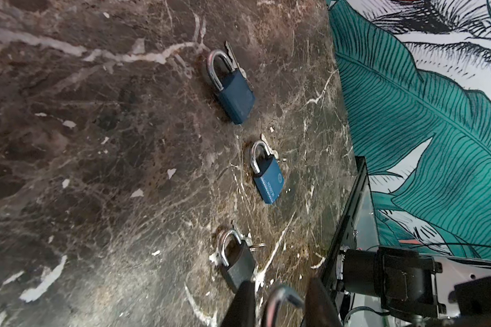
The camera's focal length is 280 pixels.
Prompt: How deep is the lock at (237, 261) relative to the fingertips, in the gripper's pointing direction, in centimetres? Roughly is fine.
Response: Along the gripper's pointing direction, the lock at (237, 261) lies ahead of the fingertips by 11 centimetres.

Prompt: How deep is the blue padlock at (234, 94) relative to the fingertips, in the gripper's pointing direction, in centimetres? Roughly is fine.
Response: Along the gripper's pointing direction, the blue padlock at (234, 94) lies ahead of the fingertips by 18 centimetres.

Prompt: how far to strafe and how far to raise or lower to aim at the blue padlock at (234, 94)
(in centimetres) Roughly is fine.
Response: The planar move that aligns the end effector with the blue padlock at (234, 94) is 4 centimetres to the left and 1 centimetre up.

Prompt: Is the lock at (237, 261) left or right of the gripper, and by how much, in centimetres? Roughly is fine.
Response: Relative to the jaws, the side-to-side position of the lock at (237, 261) is 3 centimetres to the left.

